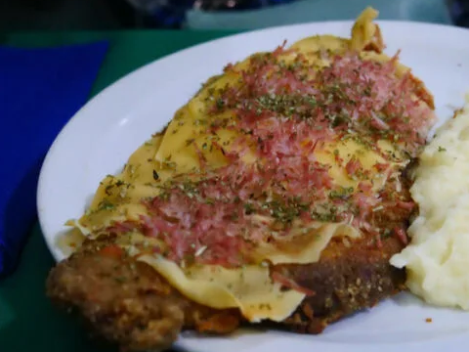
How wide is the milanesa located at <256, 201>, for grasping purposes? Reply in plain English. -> That'd be about 11.5 centimetres.
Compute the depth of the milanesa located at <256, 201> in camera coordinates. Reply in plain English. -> The camera is 35.7 centimetres from the milanesa located at <256, 201>.
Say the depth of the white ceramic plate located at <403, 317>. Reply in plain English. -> Approximately 32.5 centimetres.
